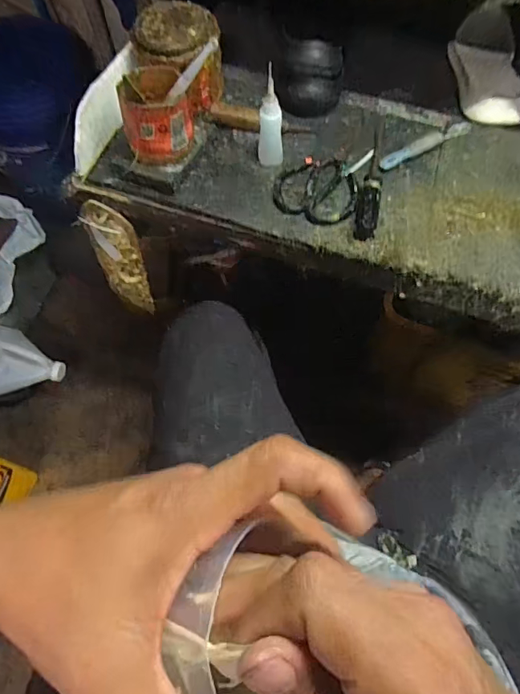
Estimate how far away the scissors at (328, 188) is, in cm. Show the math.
Edges: (275, 205), (373, 149)
Actual span across the view ≈ 14.0 cm
Span in the image = √((373 − 275)² + (205 − 149)²) = 113 px
Focal length ≈ 460 px
Depth = focal length × actual span / span in the image = 460 × 14.0 / 113 = 57.0 cm
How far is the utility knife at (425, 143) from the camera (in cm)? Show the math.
Edges: (379, 166), (469, 123)
Actual span across the view ≈ 13.0 cm
Span in the image = √((469 − 379)² + (166 − 123)²) = 100 px
Depth = focal length × actual span / span in the image = 460 × 13.0 / 100 = 59.8 cm
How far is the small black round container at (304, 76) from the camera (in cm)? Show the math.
Edges: (308, 39), (308, 117)
Actual span across the view ≈ 10.5 cm
Span in the image = 117 − 39 = 78 px
Depth = focal length × actual span / span in the image = 460 × 10.5 / 78 = 61.9 cm
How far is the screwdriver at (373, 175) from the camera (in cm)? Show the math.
Edges: (379, 117), (363, 241)
Actual span across the view ≈ 15.4 cm
Span in the image = √((379 − 363)² + (241 − 117)²) = 125 px
Depth = focal length × actual span / span in the image = 460 × 15.4 / 125 = 56.7 cm
